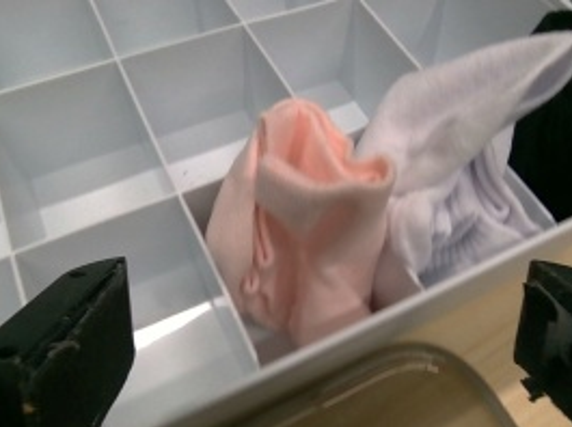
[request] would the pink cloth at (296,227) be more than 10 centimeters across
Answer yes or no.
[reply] No.
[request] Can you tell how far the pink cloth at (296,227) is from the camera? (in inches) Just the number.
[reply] 5.8
